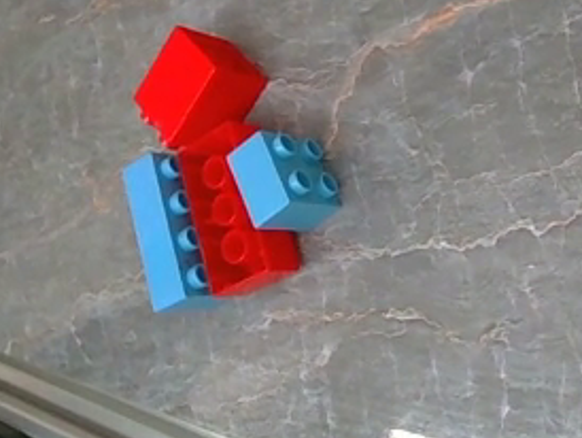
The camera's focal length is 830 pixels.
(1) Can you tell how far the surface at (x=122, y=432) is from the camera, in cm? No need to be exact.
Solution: 40 cm
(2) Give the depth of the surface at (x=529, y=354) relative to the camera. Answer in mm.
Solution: 274 mm
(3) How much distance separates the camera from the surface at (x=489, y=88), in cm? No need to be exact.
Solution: 29 cm
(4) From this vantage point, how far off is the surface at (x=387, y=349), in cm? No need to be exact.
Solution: 31 cm
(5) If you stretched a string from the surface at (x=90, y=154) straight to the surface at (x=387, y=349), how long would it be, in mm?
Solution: 195 mm
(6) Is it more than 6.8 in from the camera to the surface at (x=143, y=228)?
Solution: yes
